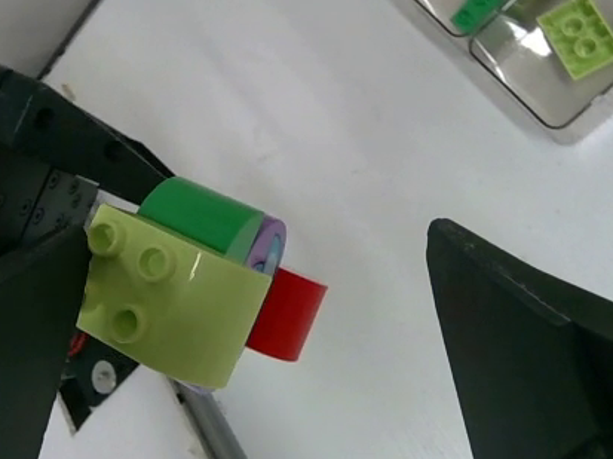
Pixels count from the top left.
Would moving the gripper to the right take it away from the green lego at pixel (579,34)? Answer: No.
After a forward step of 300 mm, would the gripper's fingertips sit beyond the green lego at pixel (579,34)? Answer: Yes.
